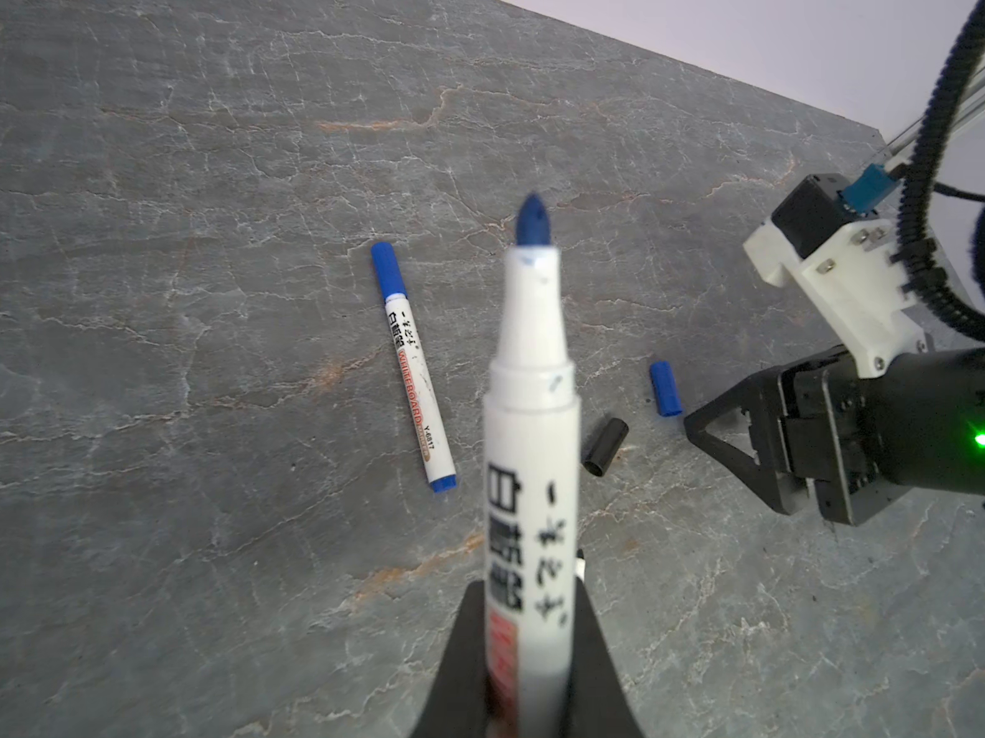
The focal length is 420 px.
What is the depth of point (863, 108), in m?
0.553
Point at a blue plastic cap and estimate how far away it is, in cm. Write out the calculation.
Location: (662, 371)
Opposite edges: (657, 362), (672, 415)
Size in the image = sqrt((672 - 657)**2 + (415 - 362)**2) = 55 px
True size ~ 3.5 cm
Distance from the camera = focal length * true size / size in the image = 420 * 3.5 / 55 = 26.7 cm
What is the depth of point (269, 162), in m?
0.258
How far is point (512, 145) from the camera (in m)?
0.331
